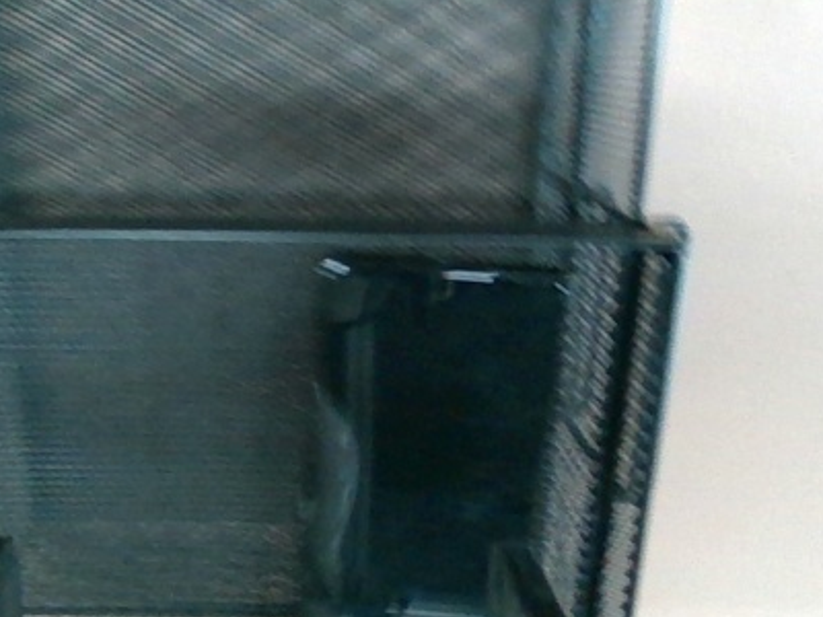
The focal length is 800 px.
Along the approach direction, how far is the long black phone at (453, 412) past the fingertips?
72 mm
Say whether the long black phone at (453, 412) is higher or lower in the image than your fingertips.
higher
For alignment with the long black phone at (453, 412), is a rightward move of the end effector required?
yep
